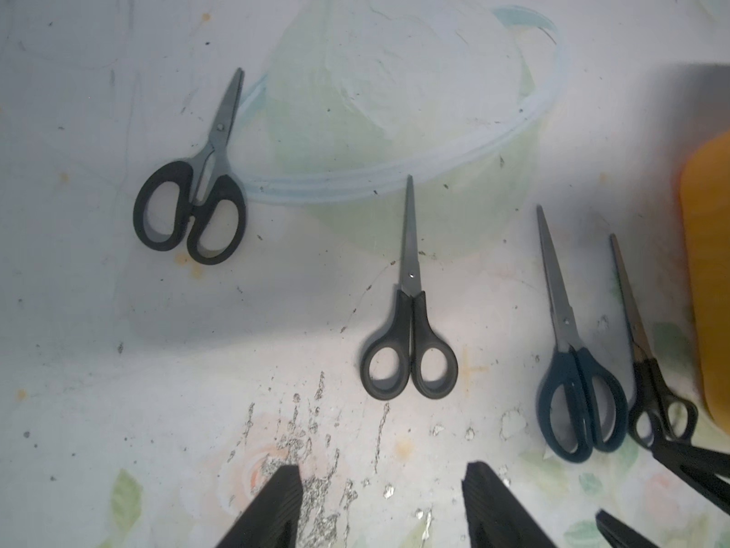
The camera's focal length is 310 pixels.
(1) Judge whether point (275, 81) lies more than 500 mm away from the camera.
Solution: No.
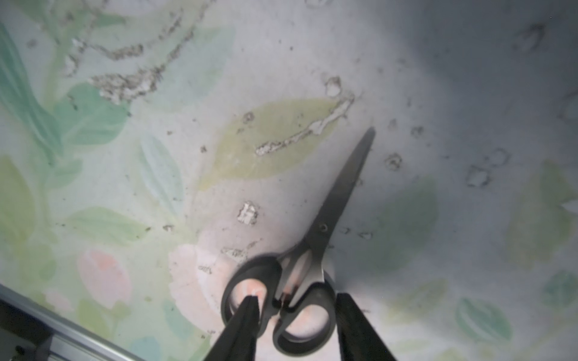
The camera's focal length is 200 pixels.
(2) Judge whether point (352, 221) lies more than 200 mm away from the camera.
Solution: No.
